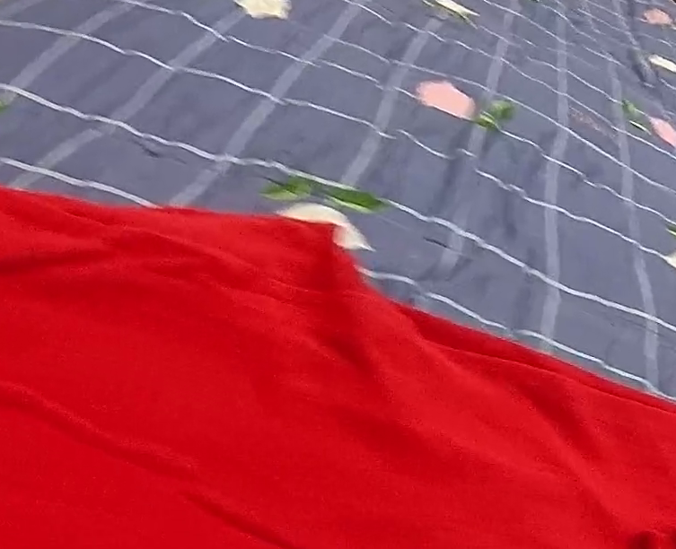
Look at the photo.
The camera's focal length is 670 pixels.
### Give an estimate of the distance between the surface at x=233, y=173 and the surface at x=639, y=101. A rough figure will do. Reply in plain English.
The Euclidean distance from the surface at x=233, y=173 to the surface at x=639, y=101 measures 50 cm.

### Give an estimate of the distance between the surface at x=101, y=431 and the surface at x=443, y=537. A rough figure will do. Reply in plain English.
The Euclidean distance from the surface at x=101, y=431 to the surface at x=443, y=537 measures 12 cm.

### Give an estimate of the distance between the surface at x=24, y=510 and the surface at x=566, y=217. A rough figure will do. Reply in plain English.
The Euclidean distance from the surface at x=24, y=510 to the surface at x=566, y=217 measures 35 cm.

